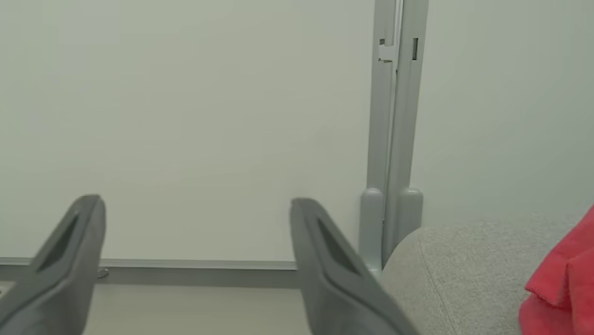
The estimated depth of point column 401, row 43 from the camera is 32 inches.
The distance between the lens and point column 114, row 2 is 30 inches.
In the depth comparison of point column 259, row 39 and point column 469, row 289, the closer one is point column 469, row 289.
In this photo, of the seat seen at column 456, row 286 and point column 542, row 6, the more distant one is point column 542, row 6.
